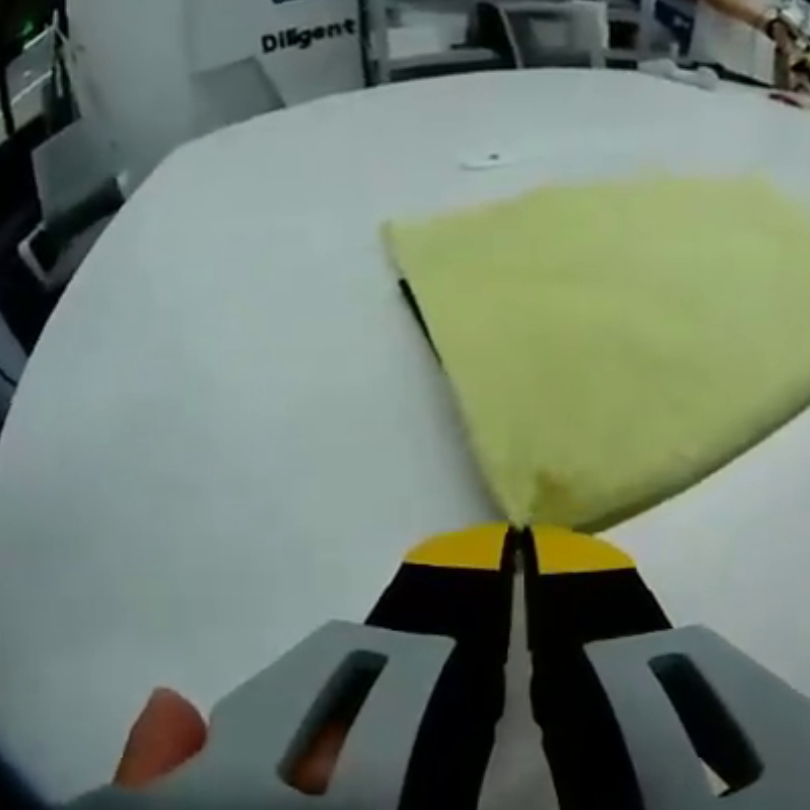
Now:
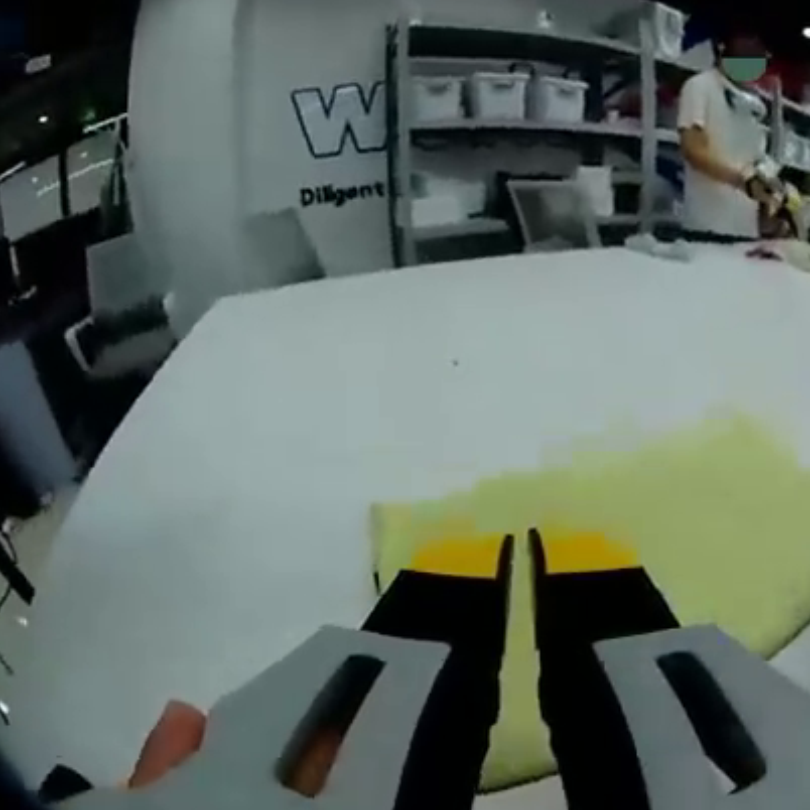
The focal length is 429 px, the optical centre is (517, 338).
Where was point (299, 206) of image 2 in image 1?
[260, 53]
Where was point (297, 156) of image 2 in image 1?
[256, 4]
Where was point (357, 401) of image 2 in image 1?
[360, 213]
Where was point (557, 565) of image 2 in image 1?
on the gripper
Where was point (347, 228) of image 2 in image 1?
[315, 71]
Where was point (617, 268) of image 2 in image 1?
[641, 88]
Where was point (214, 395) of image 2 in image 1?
[160, 245]
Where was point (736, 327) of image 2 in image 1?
[798, 159]
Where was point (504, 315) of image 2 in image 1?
[533, 116]
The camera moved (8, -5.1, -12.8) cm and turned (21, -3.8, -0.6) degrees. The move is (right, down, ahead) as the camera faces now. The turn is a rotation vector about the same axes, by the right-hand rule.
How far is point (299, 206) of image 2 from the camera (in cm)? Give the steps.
In image 1: (260, 53)
Lens distortion: too large to triangulate
Depth ≈ 223.1 cm
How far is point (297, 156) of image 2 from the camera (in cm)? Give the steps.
In image 1: (256, 4)
Lens distortion: too large to triangulate
Depth ≈ 212.3 cm
